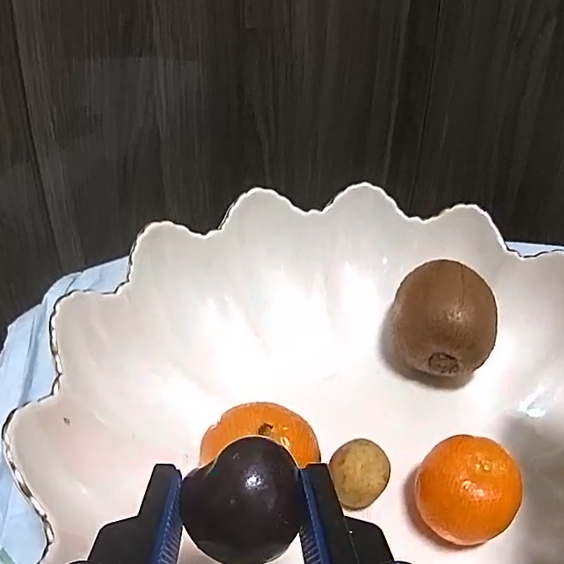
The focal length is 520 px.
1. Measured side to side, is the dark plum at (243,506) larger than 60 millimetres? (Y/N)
N
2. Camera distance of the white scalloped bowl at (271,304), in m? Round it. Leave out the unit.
0.27
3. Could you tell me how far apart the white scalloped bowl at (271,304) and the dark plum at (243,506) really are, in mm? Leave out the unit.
175
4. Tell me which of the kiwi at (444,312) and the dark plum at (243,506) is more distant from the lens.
kiwi
